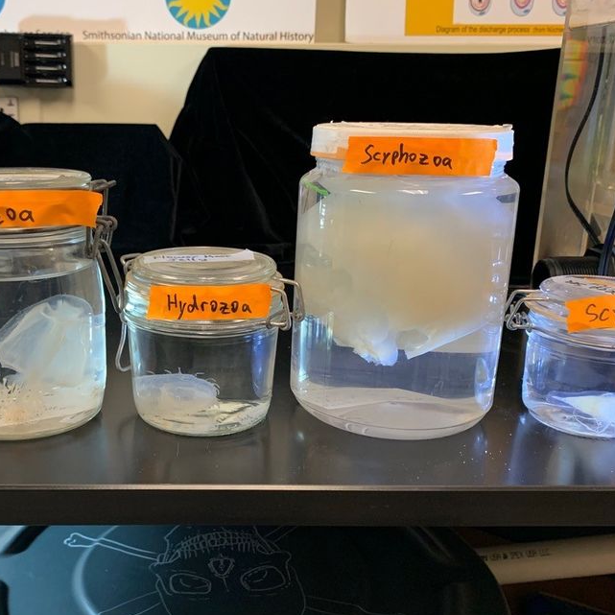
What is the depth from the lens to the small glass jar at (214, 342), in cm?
59.0
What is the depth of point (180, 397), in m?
0.595
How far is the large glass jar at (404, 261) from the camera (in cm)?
57.3
